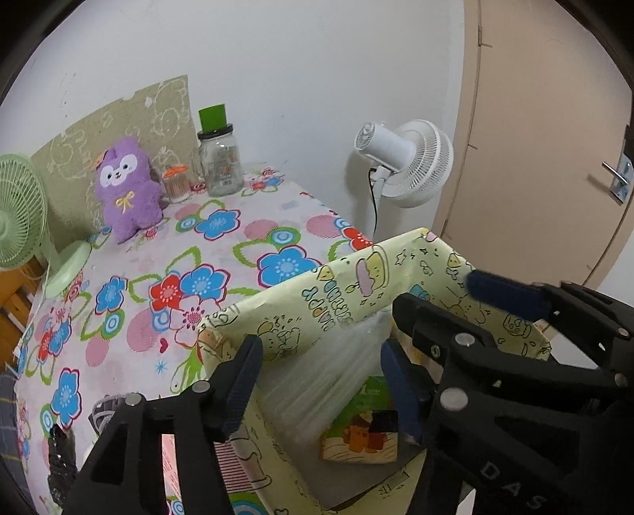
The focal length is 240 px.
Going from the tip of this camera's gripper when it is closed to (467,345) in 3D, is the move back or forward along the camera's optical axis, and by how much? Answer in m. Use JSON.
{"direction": "back", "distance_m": 0.066}

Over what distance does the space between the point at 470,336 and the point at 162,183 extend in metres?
0.547

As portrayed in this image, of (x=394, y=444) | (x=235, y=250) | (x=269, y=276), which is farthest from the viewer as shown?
(x=235, y=250)

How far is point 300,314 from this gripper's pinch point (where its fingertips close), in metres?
0.042

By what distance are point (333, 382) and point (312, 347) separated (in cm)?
3.6

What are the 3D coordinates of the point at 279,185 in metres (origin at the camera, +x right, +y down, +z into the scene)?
(-0.083, -0.187, 0.473)

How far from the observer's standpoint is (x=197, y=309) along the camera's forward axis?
261 millimetres

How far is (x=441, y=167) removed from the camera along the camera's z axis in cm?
53.6

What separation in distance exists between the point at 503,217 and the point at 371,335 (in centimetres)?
102.4

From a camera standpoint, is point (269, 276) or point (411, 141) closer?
point (269, 276)

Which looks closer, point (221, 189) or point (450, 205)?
point (221, 189)

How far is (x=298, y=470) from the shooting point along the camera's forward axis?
14.2 cm

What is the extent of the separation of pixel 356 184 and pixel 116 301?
793 millimetres

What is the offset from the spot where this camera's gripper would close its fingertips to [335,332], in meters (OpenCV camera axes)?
(0.014, 0.013, 0.075)

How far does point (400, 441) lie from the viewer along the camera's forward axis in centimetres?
14.4

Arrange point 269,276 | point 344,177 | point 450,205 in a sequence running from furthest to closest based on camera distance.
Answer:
point 450,205 → point 344,177 → point 269,276

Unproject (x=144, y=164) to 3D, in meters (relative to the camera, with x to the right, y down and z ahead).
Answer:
(-0.356, -0.229, 0.360)

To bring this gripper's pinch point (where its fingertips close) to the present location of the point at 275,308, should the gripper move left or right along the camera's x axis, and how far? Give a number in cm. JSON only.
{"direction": "left", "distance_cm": 2.8}

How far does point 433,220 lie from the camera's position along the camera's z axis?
1233 millimetres

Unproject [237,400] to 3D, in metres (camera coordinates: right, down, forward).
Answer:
(-0.029, 0.044, 0.076)

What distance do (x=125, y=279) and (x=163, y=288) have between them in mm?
97

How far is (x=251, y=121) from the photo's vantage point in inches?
19.74

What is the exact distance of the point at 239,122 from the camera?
48.7 centimetres

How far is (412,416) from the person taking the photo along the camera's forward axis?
2.52 inches

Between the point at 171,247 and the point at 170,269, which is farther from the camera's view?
the point at 171,247

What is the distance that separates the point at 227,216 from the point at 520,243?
3.590 feet

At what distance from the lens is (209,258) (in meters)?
0.323
